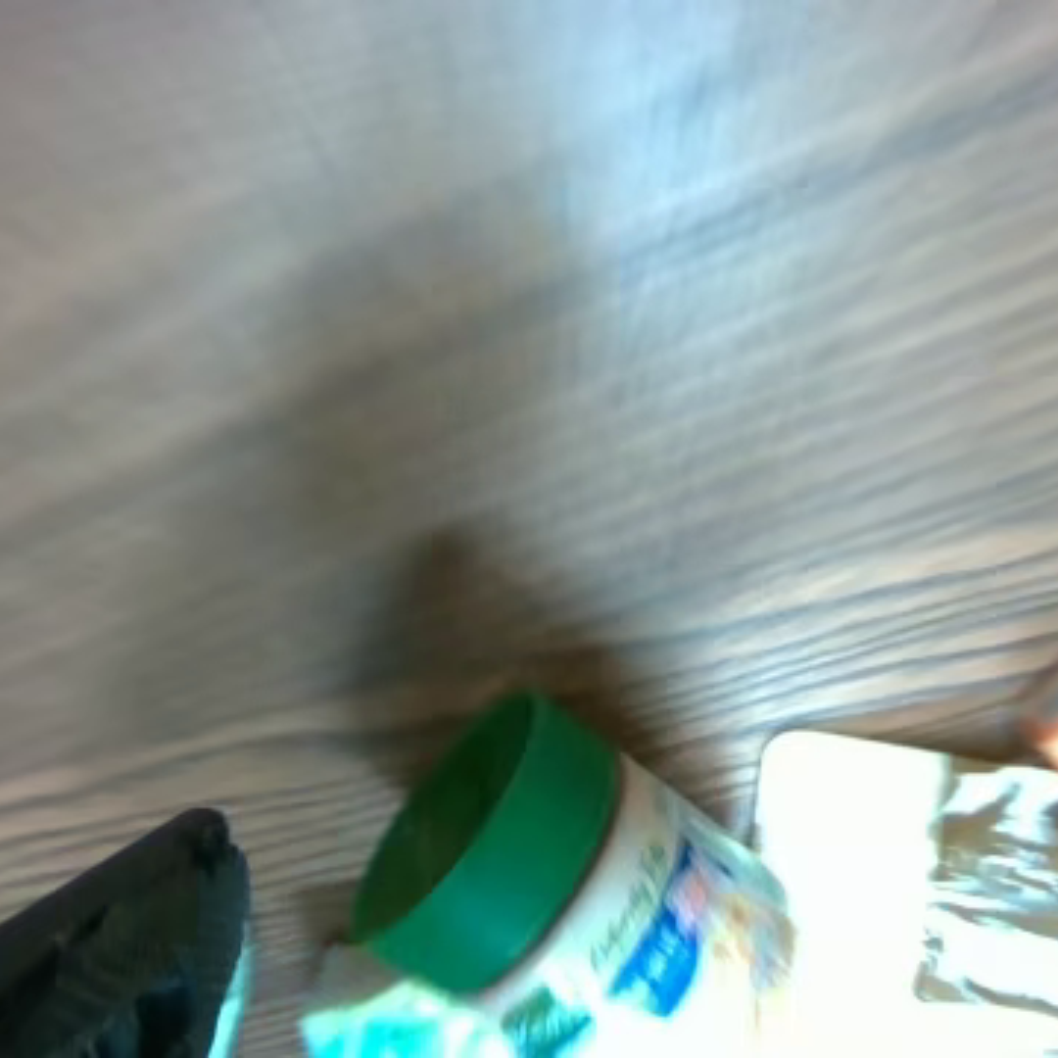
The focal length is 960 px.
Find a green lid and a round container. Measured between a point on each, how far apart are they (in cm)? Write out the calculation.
Green lid: pixel (486, 853), depth ≈ 18.0 cm
Round container: pixel (565, 897), depth ≈ 18.2 cm
Offset across the image ≈ 1.7 cm
Depth offset = 18.2 - 18.0 = 0.2 cm
Straight-line distance = sqrt(offset across the image^2 + depth offset^2) = sqrt(1.7^2 + 0.2^2) = 1.7 cm
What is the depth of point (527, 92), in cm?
20.4
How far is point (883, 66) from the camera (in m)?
0.21
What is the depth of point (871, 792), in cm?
25.0
